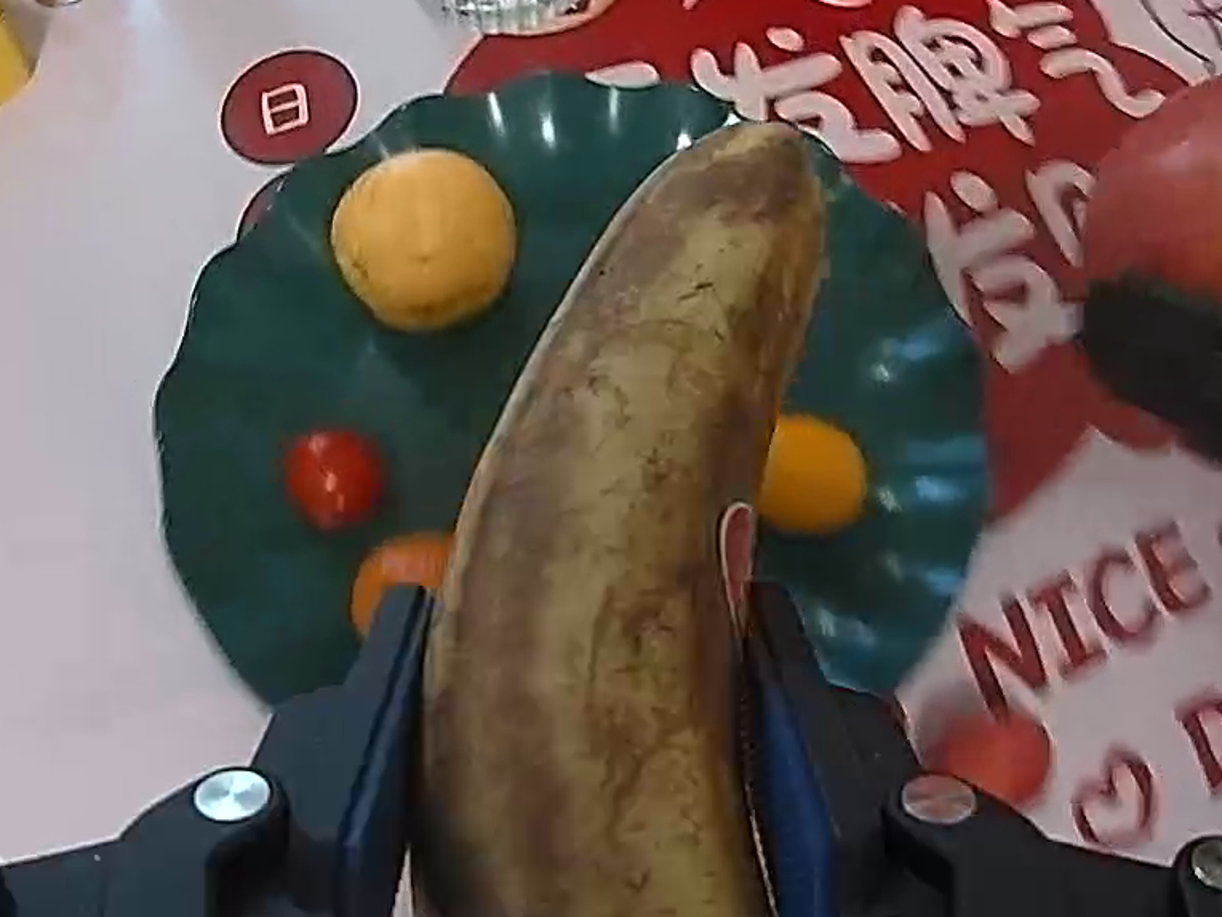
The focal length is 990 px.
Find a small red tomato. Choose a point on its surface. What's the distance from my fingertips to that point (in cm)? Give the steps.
Where the fingertips would meet: at (566, 622), depth: about 13.1 cm
Small red tomato: at (331, 477), depth: about 26.2 cm
Forward = object depth - fingertip depth = 26.2 - 13.1 = 13.1 cm
Right of the fingertips: about -6.4 cm
Down from the fingertips: about -0.4 cm
Distance = sqrt(forward^2 + right^2 + down^2) = sqrt(13.1^2 + (-6.4)^2 + (-0.4)^2) = 14.6 cm
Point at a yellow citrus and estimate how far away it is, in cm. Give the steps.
Pixel: (419, 242)
Edge pixels: (345, 284), (506, 195)
Apparent size = sqrt((506 - 345)^2 + (284 - 195)^2) = 184 px
Real size: about 5.4 cm
Distance from the camera = focal length * real size / apparent size = 990 * 5.4 / 184 = 29.1 cm
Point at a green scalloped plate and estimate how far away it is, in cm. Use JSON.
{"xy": [240, 370], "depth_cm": 28.8}
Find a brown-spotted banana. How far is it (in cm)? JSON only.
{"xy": [632, 690], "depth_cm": 9.1}
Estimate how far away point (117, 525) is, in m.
0.284
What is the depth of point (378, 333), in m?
0.306
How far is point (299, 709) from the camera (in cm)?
9.4
